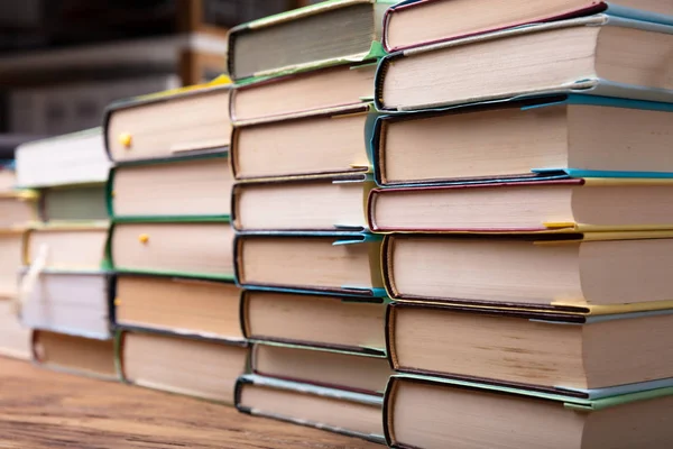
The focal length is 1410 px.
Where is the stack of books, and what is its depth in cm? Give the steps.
Location: (174, 241)
Edge pixels: (167, 91), (183, 392)
Size in pixels = sqrt((183 - 167)^2 + (392 - 91)^2) = 301 px
Actual size ≈ 24.3 cm
Distance from the camera = focal length * actual size / size in pixels = 1410 * 24.3 / 301 = 113.8 cm
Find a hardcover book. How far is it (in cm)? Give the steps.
Location: (303, 92)
Edge pixels: (229, 107), (372, 80)
Size in pixels = sqrt((372 - 229)^2 + (107 - 80)^2) = 146 px
Actual size ≈ 10.5 cm
Distance from the camera = focal length * actual size / size in pixels = 1410 * 10.5 / 146 = 101.4 cm
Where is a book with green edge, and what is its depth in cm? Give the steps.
Location: (173, 247)
Edge pixels: (107, 245), (232, 249)
Size in pixels = sqrt((232 - 107)^2 + (249 - 245)^2) = 125 px
Actual size ≈ 10.2 cm
Distance from the camera = focal length * actual size / size in pixels = 1410 * 10.2 / 125 = 115.1 cm
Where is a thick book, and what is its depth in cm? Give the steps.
Location: (310, 263)
Edge pixels: (234, 258), (379, 266)
Size in pixels = sqrt((379 - 234)^2 + (266 - 258)^2) = 145 px
Actual size ≈ 10.4 cm
Distance from the camera = focal length * actual size / size in pixels = 1410 * 10.4 / 145 = 101.1 cm
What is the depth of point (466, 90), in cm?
89.7
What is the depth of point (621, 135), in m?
0.881
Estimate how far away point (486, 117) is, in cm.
89.9
